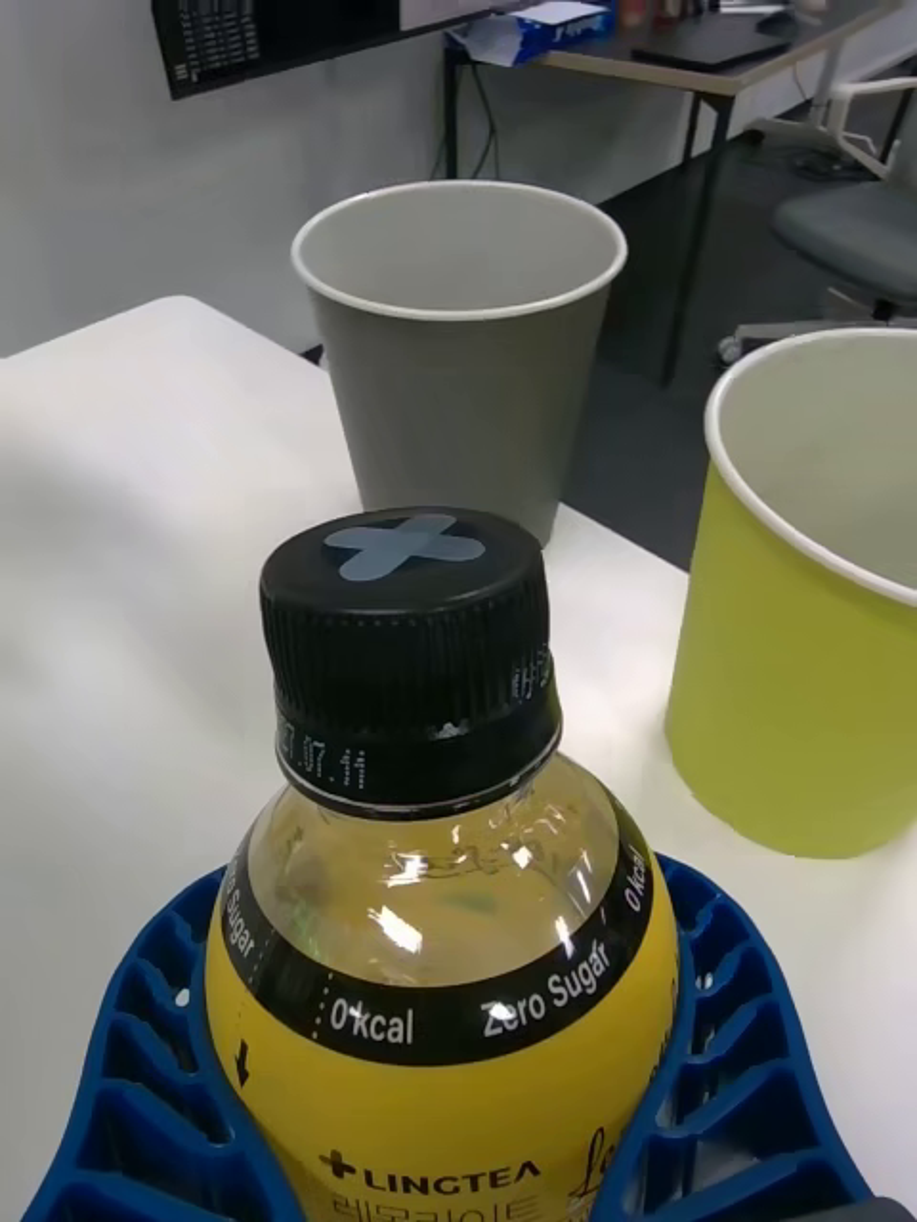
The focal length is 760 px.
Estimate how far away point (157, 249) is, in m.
1.737
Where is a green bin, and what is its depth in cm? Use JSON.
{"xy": [791, 650], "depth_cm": 31.3}
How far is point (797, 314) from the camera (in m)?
2.366
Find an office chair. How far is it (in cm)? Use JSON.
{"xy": [849, 231], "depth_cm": 172.6}
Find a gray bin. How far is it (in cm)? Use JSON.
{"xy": [461, 365], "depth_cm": 42.5}
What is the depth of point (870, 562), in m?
0.461
